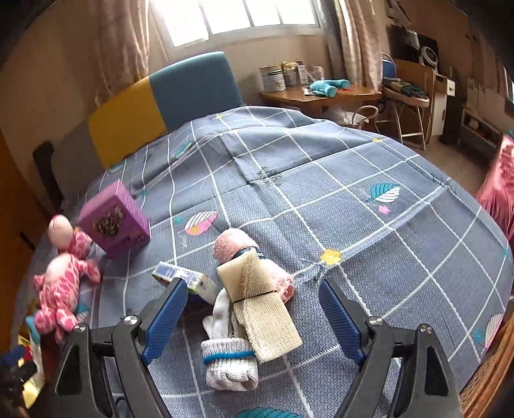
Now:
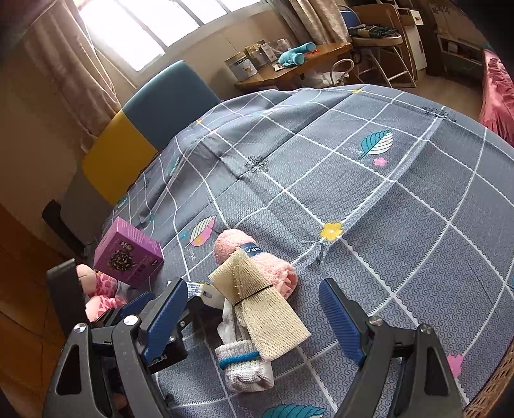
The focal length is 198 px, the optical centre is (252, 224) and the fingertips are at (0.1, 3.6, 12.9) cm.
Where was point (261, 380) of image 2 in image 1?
[248, 380]
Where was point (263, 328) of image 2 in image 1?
[263, 329]
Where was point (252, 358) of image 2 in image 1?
[243, 357]
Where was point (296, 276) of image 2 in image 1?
[293, 289]
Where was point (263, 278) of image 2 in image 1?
[270, 282]
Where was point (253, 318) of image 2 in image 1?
[254, 317]
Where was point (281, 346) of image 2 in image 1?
[277, 349]
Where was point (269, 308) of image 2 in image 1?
[271, 312]
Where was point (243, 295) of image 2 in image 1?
[248, 294]
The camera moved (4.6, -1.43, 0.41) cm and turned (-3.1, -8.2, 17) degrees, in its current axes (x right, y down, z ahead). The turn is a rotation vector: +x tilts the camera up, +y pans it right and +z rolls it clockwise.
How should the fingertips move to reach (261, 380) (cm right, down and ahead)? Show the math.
Same point in image 1: (248, 380)
Lens distortion: too large to triangulate
Depth ≈ 13.1 cm
Right of the camera ≈ 0.7 cm
Down from the camera ≈ 13.3 cm
From the fingertips = (right, down, depth) - fingertips = (0.7, 13.3, 13.1) - (0.1, 3.6, 12.9) = (0.6, 9.7, 0.2) cm
Between the fingers? no
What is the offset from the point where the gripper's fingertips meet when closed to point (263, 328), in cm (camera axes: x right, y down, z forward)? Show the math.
Same point in image 1: (263, 329)
Lens distortion: large, but it has little effect on this depth
Corrected for the turn = (263, 329) rotated by (3.1, 8.2, -17) degrees = (320, 307)
Shift in x = 320 - 263 = 57 px
Pixels from centre = 320 - 252 = 68 px
Depth = (focal length · move right - pixels from centre · move ahead) / shift = (198 · 4.6 - 68 · 0.41) / 57 = (910.8 - 27.88) / 57 = 882.92 / 57 = 15.5 cm
Right of the camera ≈ 1.0 cm
Down from the camera ≈ 9.0 cm
From the fingertips = (right, down, depth) - fingertips = (1.0, 9.0, 15.5) - (0.1, 3.6, 12.9) = (0.9, 5.4, 2.6) cm
Between the fingers? no
